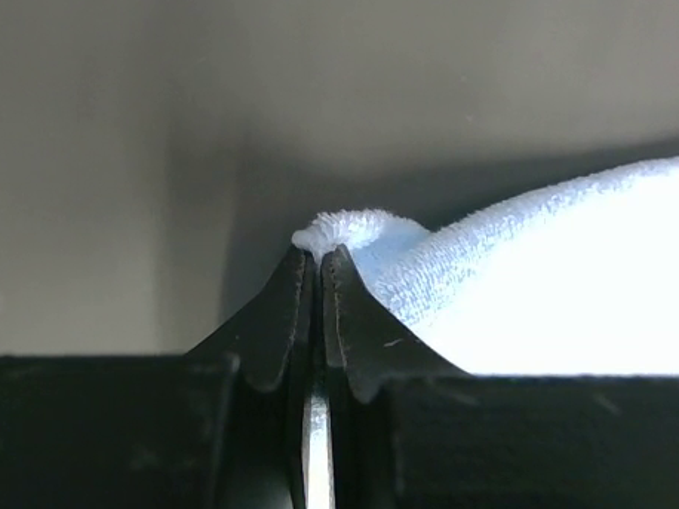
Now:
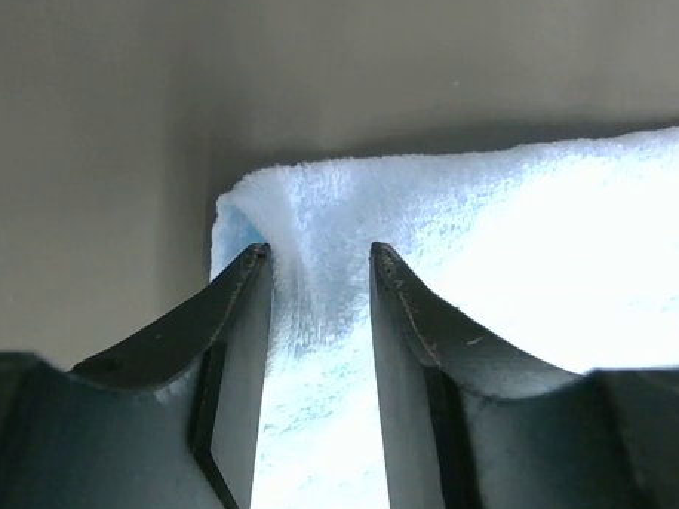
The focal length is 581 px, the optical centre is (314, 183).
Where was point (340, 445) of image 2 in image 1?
hidden
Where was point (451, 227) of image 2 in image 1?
[467, 273]
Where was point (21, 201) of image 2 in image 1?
[26, 270]
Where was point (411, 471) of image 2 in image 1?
on the gripper
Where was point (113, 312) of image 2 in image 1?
hidden
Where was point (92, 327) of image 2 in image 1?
hidden
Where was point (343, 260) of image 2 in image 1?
hidden
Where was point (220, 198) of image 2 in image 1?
moved
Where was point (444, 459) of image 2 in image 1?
on the gripper
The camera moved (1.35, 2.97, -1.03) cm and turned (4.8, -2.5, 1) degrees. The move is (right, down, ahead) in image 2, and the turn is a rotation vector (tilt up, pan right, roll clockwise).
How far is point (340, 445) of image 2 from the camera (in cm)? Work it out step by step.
In image 1: hidden, so can't triangulate
Estimated depth ~ 20.2 cm
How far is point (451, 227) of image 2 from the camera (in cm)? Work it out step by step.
In image 1: (467, 273)
Lens distortion: small
Without the rotation = (467, 273) rotated by (-4.8, 2.5, -1) degrees = (499, 322)
Disparity in y = 322 - 227 = 95 px
Pixels from centre = 322 - 183 = 139 px
Depth = (focal length * move down - pixels from centre * move ahead) / disparity = (581 * 2.97 - 139 * (-1.03)) / 95 = (1725.57 - (-143.17)) / 95 = 1868.74 / 95 = 19.7 cm
